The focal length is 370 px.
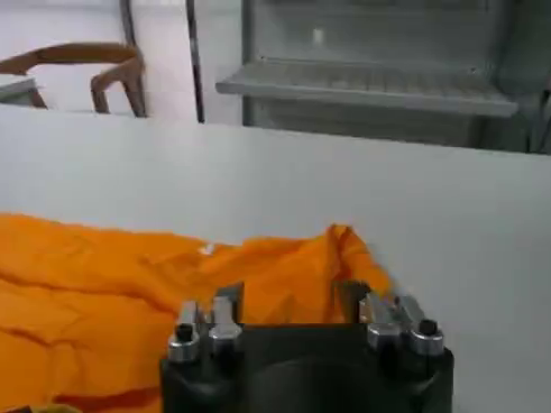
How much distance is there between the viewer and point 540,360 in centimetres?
24.8

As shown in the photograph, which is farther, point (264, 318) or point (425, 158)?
point (425, 158)

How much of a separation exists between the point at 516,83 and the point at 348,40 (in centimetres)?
58.8

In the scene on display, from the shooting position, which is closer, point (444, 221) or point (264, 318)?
point (264, 318)

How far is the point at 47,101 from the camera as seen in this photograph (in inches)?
85.01

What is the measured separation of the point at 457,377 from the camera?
0.238 metres

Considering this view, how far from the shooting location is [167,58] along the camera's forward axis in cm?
185.5

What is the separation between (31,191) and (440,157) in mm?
550

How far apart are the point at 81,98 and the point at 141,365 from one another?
7.269ft

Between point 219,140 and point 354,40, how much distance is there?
999 millimetres

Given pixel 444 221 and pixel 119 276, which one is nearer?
pixel 119 276

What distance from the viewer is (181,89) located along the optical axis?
1.908m

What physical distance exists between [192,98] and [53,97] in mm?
872

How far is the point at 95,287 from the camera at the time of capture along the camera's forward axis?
30.8cm

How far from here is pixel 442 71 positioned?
1334 mm

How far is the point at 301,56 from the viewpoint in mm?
1453

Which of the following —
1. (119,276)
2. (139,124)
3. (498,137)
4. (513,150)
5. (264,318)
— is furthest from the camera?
(498,137)

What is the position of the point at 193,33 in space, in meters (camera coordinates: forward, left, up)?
(1.058, 0.230, 0.487)

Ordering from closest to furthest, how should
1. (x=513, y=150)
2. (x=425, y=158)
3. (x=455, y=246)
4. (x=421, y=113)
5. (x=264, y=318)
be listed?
(x=264, y=318) → (x=455, y=246) → (x=425, y=158) → (x=513, y=150) → (x=421, y=113)

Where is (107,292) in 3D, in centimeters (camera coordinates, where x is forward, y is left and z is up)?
(30.6, 13.8, -7.1)

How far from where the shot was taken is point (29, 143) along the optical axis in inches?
23.52

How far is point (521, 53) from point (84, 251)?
126.5 cm

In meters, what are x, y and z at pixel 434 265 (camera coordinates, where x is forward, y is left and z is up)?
(0.335, -0.146, -0.054)
